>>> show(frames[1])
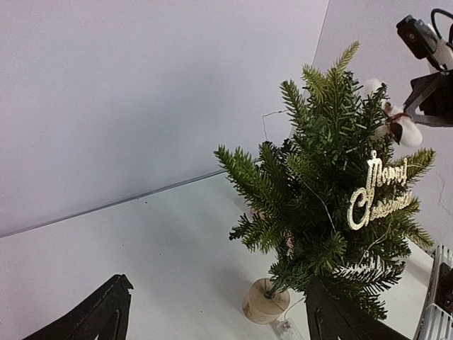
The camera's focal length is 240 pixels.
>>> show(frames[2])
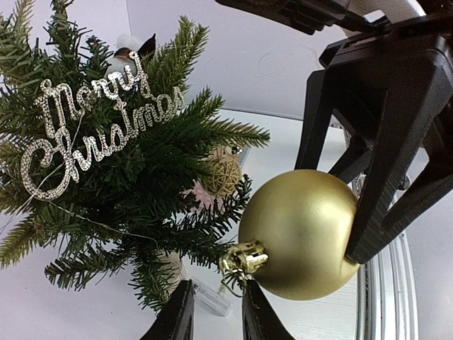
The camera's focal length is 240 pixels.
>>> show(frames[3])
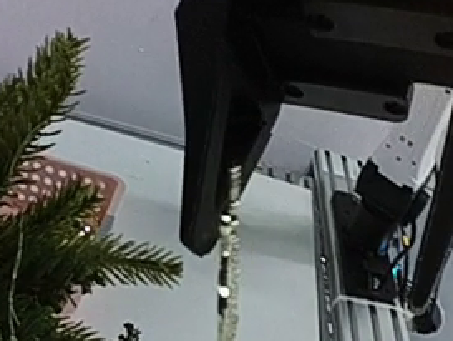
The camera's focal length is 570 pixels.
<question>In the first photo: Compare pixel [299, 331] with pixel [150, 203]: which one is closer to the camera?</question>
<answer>Pixel [299, 331].</answer>
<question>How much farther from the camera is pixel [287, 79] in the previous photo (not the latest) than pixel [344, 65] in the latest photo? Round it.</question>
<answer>20 in.</answer>
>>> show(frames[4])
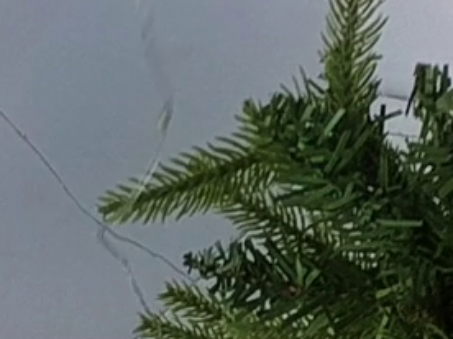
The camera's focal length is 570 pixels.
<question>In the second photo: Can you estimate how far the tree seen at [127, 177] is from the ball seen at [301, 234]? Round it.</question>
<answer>~4 in.</answer>
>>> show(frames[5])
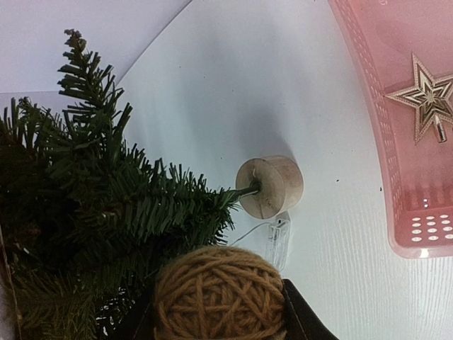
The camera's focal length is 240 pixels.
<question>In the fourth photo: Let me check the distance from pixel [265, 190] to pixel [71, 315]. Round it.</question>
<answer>~21 in.</answer>
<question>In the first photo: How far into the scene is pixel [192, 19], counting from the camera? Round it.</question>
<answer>~17 in.</answer>
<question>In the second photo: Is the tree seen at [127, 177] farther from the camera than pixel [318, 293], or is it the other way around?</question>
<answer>The tree seen at [127, 177].</answer>
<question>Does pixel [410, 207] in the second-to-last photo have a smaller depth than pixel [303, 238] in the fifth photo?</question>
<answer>Yes.</answer>
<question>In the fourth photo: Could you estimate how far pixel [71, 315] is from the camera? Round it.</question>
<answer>~26 in.</answer>
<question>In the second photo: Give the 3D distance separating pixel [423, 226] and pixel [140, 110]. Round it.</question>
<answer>~23 in.</answer>
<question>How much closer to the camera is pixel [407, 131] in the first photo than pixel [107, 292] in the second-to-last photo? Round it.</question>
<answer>19 in.</answer>
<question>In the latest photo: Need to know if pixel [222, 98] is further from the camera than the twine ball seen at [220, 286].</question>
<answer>Yes.</answer>
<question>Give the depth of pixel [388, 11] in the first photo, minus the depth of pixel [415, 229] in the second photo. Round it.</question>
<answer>5 in.</answer>
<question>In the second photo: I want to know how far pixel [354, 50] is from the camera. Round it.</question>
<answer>~4 in.</answer>
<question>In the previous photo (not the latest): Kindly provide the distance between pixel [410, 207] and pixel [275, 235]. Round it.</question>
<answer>~2 in.</answer>
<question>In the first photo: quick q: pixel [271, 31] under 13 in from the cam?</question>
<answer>No.</answer>
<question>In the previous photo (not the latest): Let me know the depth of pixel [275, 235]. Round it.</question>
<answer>~7 in.</answer>
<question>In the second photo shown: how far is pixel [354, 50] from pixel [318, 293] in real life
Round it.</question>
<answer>~5 in.</answer>
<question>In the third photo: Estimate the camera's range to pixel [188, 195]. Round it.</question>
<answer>~7 in.</answer>
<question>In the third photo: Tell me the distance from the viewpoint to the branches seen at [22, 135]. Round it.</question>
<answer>~8 in.</answer>
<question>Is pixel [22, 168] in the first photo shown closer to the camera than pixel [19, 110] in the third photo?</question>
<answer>No.</answer>
